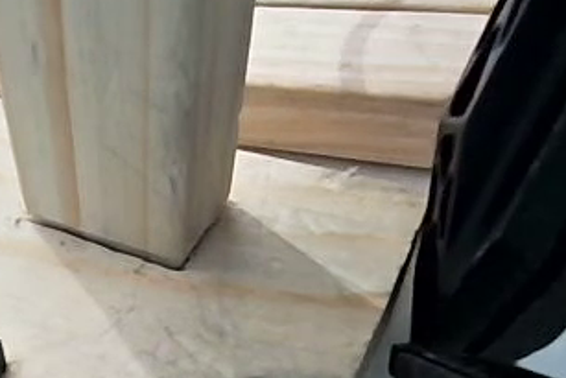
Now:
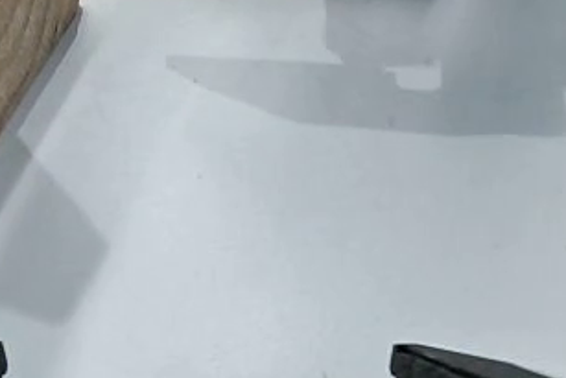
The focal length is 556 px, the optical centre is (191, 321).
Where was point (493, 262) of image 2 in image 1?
out of view
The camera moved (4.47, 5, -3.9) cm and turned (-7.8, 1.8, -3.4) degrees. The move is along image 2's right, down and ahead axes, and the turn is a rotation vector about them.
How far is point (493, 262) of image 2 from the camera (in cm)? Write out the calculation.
Match in image 1: out of view, so can't triangulate
Depth ≈ 12.1 cm
